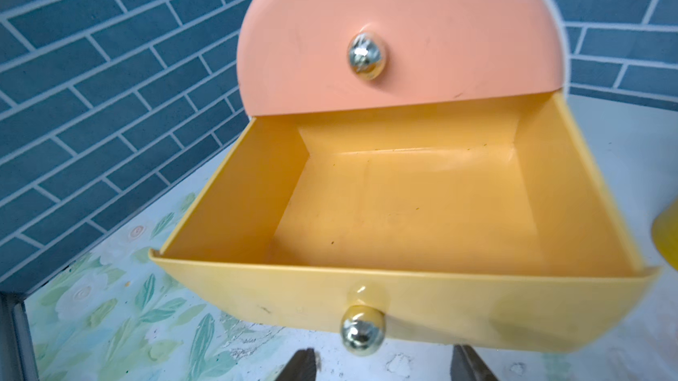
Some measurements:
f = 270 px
Looking at the image, how far left or right of the fingertips is the yellow drawer @ (x=405, y=202)? Measure in centimetres.

2.2 cm to the right

Let me know the depth of the yellow drawer @ (x=405, y=202). Measure in centimetres.

22.3 cm

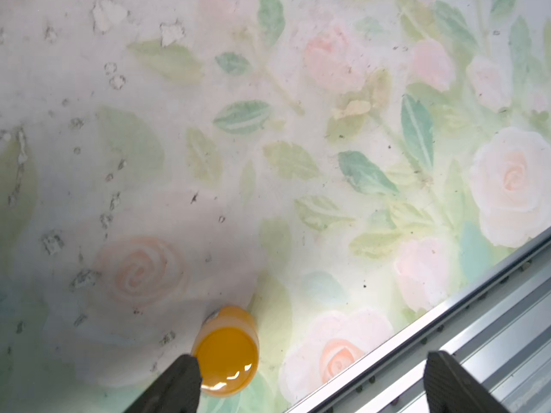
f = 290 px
Looking at the image, how far left or right of the fingertips is the orange-lidded paint can @ (x=226, y=357)? Measure in centimetres.

4.1 cm to the left

Let me know the depth of the orange-lidded paint can @ (x=226, y=357). Measure in centimetres.

13.7 cm

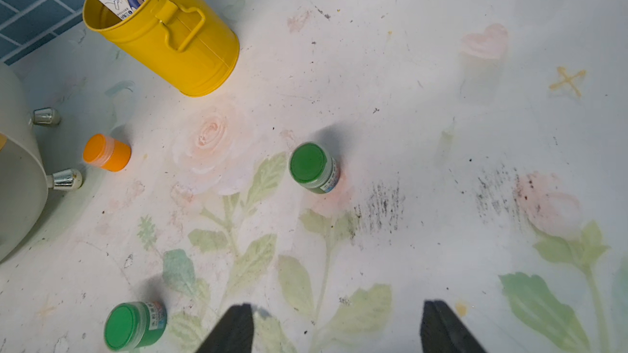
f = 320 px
Looking at the image, how far left or right of the fingertips is the orange-lidded can @ (x=105, y=154)? Measure in centimetres.

25.0 cm to the left

Let me know the depth of the orange-lidded can @ (x=105, y=154). Measure in centimetres.

36.0 cm

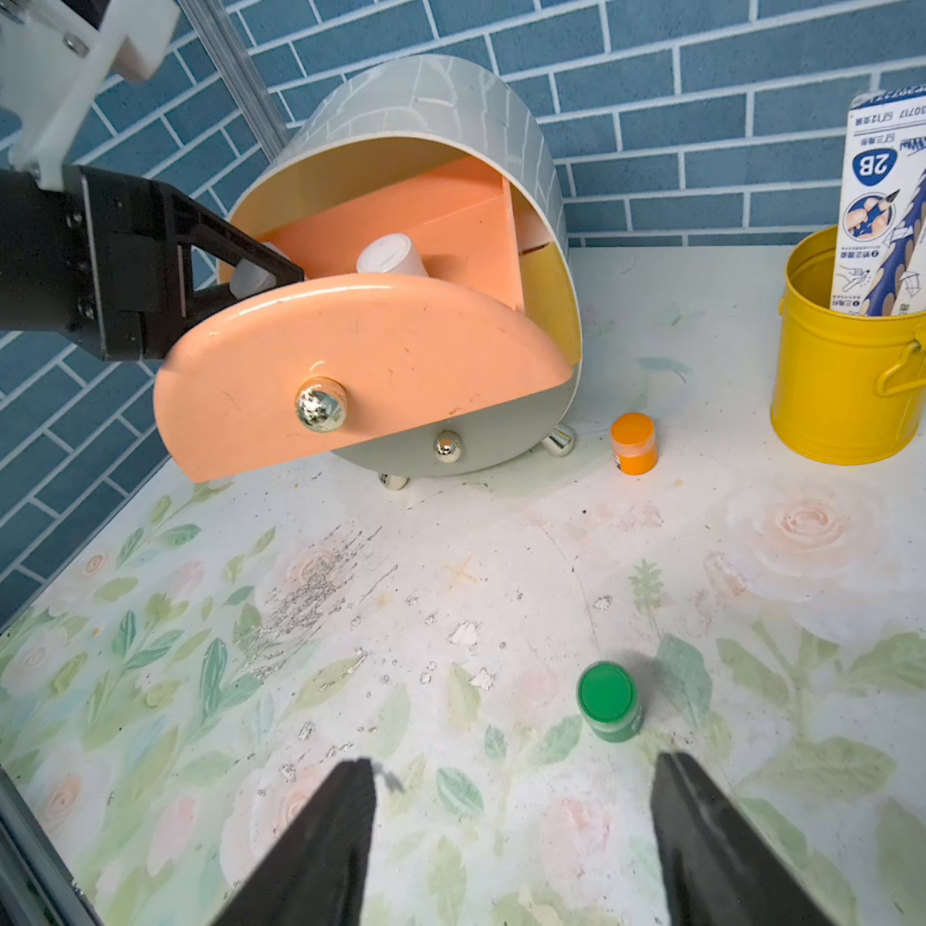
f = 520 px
Looking at the image, how far left or right of the fingertips is the green jar? Measure in centimetres.

5.9 cm to the right

Let me know the depth of the green jar. Measure in centimetres.

28.7 cm

